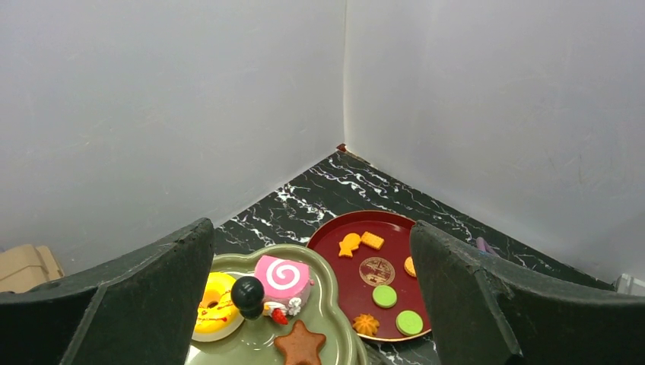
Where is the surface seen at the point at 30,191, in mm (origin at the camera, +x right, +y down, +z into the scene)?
(-435, 8, 494)

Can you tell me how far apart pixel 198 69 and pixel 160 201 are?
10.58 inches

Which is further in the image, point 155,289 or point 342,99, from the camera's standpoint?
point 342,99

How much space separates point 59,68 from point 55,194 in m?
0.197

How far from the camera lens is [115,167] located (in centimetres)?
56.9

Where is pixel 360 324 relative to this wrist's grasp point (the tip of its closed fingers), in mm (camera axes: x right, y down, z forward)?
(78, 223, 420)

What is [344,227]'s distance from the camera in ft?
2.463

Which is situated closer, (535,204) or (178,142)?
(178,142)

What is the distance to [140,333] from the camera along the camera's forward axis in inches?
3.45

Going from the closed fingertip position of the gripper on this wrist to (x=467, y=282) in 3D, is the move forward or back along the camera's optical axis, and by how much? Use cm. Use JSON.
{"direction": "back", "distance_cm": 5.5}

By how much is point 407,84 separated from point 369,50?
0.418ft

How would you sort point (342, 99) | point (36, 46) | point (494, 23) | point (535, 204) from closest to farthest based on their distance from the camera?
1. point (36, 46)
2. point (494, 23)
3. point (535, 204)
4. point (342, 99)

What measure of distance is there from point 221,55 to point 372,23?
35.5cm

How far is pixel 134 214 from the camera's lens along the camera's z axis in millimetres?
629

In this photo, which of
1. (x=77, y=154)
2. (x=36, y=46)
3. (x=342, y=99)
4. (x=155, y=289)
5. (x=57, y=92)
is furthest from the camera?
(x=342, y=99)

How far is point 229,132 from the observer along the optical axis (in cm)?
70.8

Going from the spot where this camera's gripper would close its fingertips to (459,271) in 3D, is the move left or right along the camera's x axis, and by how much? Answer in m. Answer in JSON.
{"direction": "right", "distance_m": 0.046}

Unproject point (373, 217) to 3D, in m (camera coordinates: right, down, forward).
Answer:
(0.133, 0.073, 0.763)

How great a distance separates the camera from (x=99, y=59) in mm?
489

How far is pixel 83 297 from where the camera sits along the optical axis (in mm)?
67

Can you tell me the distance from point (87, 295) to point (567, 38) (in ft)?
2.252

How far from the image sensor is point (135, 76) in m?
0.534

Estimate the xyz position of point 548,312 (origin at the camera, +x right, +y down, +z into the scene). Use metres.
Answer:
(0.044, 0.024, 0.061)

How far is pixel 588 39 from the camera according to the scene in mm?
502

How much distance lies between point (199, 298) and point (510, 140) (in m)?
0.696

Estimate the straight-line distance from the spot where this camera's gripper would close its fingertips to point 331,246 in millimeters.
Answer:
573

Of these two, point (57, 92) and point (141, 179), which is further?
point (141, 179)
